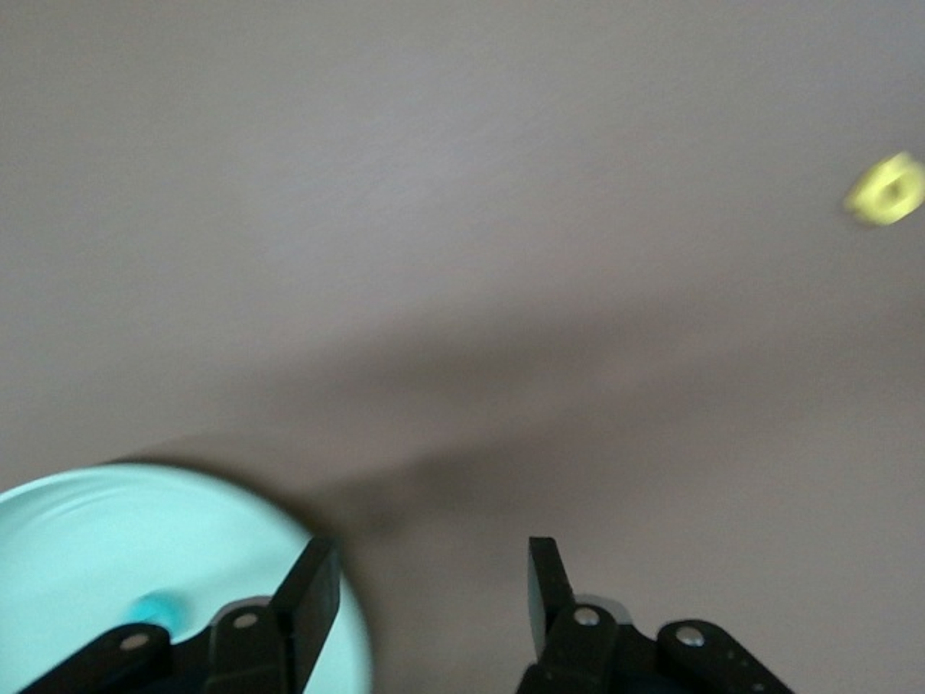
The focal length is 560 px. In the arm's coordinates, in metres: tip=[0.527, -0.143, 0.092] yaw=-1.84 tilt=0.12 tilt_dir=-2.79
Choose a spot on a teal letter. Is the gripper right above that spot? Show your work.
Teal letter: at (155, 609)
Where the gripper would land: (429, 445)
Offset right in the picture ≈ -0.129 m
Offset up in the picture ≈ -0.070 m
Picture right, in the arm's axes = (cos(yaw), sin(yaw)) = (cos(-1.84), sin(-1.84)) = (-0.266, -0.964)
Picture up, in the arm's axes = (-sin(yaw), cos(yaw)) = (0.964, -0.266)
Move = offset right · picture right + offset up · picture up = -0.129 · (-0.266, -0.964) + (-0.070) · (0.964, -0.266) = (-0.033, 0.143) m
New position = tip + move = (0.527, -0.143) + (-0.033, 0.143) = (0.494, 0.000) m
Distance to move = √((-0.033)² + 0.143²) = 0.147 m
Lined up (within 0.02 m)? 0.147 ≥ 0.02, so no
